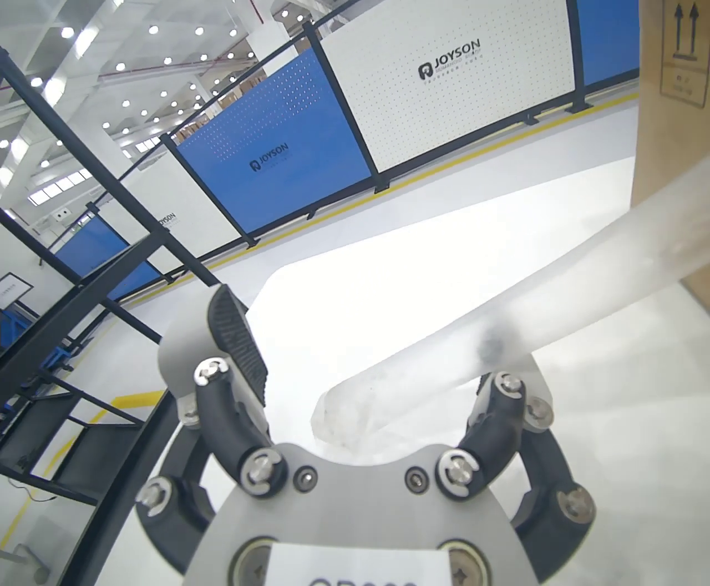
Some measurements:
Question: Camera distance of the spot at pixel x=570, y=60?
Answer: about 1.51 meters

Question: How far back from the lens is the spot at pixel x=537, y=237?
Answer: about 0.24 meters

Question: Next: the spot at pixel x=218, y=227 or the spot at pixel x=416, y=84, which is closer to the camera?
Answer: the spot at pixel x=416, y=84

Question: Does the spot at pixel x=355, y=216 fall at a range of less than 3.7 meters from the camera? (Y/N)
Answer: Y

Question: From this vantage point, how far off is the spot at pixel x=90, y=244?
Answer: about 2.33 meters

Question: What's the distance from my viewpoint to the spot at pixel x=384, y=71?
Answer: about 1.69 meters

